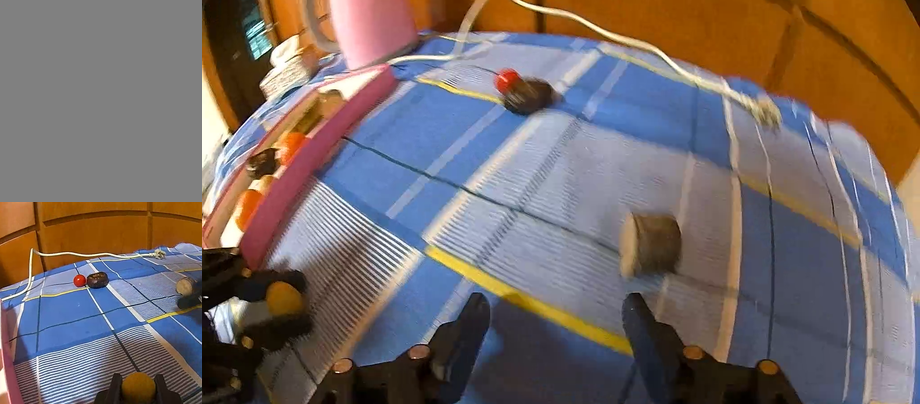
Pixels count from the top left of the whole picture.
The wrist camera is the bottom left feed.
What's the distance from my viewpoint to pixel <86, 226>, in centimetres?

about 48.0 centimetres

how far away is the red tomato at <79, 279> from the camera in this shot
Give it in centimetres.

about 31.5 centimetres

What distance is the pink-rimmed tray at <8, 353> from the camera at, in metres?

about 0.153 metres

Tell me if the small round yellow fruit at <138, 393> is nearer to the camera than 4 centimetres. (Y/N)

N

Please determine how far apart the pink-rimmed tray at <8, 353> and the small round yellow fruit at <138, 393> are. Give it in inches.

about 5.9 inches

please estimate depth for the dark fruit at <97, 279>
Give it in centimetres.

about 29.8 centimetres

